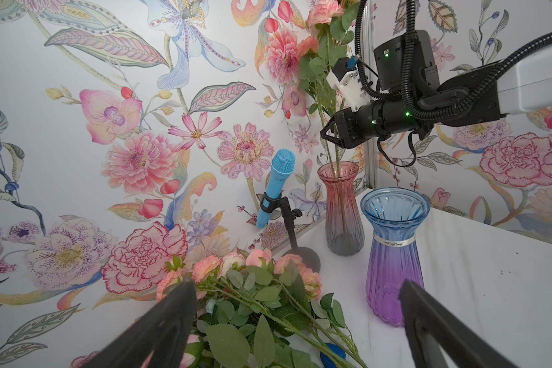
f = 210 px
(1) Were the blue-and-purple vase near 391,252 moved across to the gripper's other side, would it appear left of the gripper in the image? Return JSON.
Solution: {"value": "yes"}
(2) Suppose scene points in front of the lens get negative z values. Which object's z is the minimum of the two, the blue-and-purple vase near 391,252 or the pink vase near 343,207? Return JSON.
Solution: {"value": "the pink vase"}
(3) For someone facing the lens head-on, which arm, right or left, would have to reach across their body to touch the blue-and-purple vase near 391,252? Return JSON.
Solution: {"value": "right"}
